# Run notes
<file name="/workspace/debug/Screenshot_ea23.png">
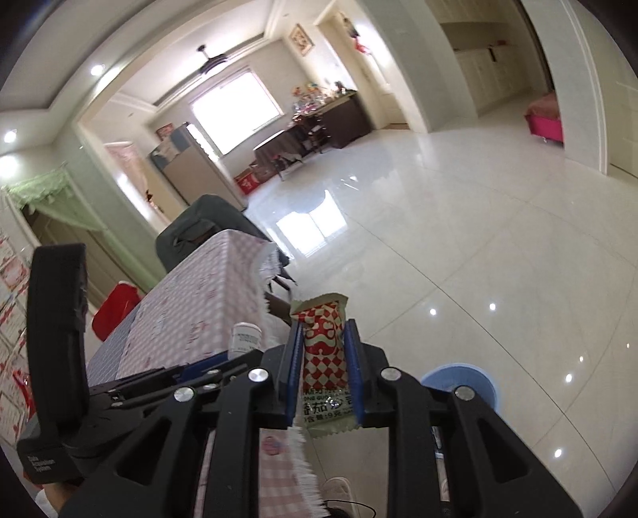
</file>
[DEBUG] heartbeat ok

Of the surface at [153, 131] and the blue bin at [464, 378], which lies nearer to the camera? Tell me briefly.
Closer: the blue bin at [464, 378]

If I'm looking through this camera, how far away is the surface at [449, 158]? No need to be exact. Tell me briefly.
The surface at [449, 158] sits about 6 feet away.

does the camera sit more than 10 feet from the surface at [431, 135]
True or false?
false

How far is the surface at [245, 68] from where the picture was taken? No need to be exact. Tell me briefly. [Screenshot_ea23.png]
Roughly 12 feet from the viewpoint.

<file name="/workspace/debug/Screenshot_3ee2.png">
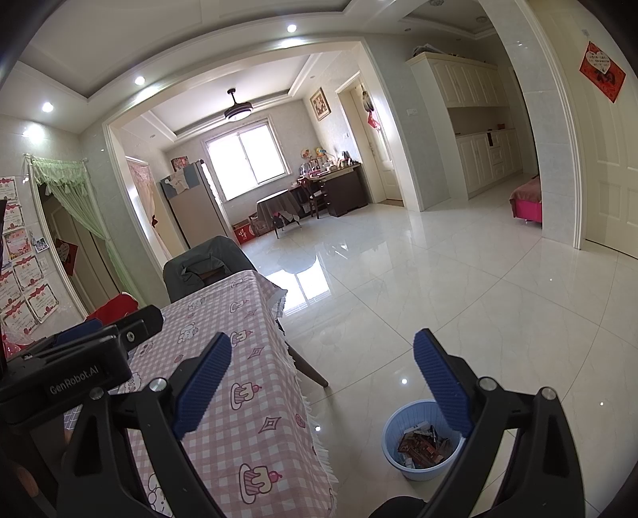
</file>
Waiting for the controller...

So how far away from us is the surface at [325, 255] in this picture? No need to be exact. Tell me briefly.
Roughly 9 feet from the viewpoint.

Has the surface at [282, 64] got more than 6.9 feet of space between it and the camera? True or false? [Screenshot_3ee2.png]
true

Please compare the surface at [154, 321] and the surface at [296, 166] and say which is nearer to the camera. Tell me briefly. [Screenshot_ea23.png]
Closer: the surface at [154, 321]

